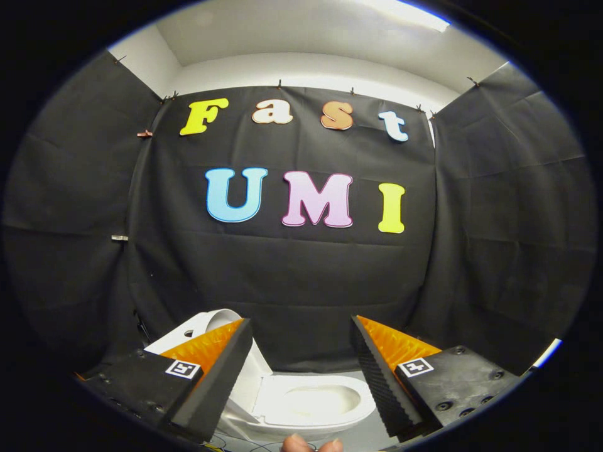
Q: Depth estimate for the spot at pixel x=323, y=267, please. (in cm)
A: ~101.2 centimeters
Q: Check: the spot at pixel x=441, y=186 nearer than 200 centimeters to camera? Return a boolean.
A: true
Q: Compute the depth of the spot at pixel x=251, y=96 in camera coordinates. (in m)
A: ~1.113 meters
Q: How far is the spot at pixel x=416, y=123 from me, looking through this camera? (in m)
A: ~1.209 meters
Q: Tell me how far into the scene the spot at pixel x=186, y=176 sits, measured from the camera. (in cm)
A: ~100.2 centimeters
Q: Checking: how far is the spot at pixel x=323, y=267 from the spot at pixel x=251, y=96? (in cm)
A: ~134.2 centimeters
